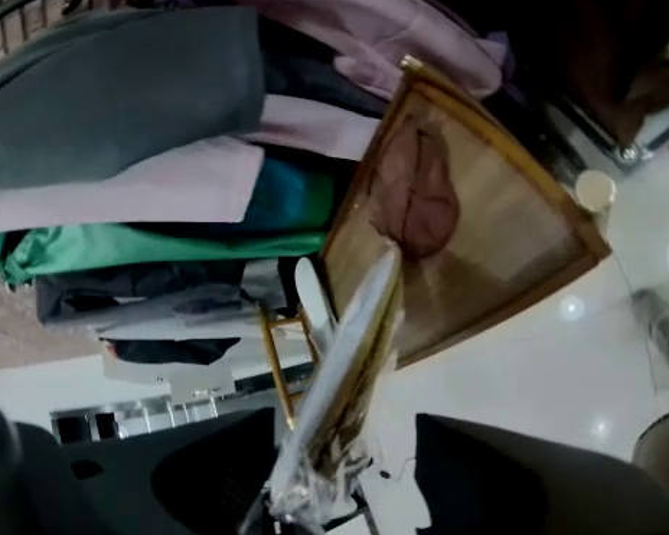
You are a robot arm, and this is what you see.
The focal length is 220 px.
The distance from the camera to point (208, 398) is 1.09m.
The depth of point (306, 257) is 0.51m.
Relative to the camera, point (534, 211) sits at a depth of 0.14m.
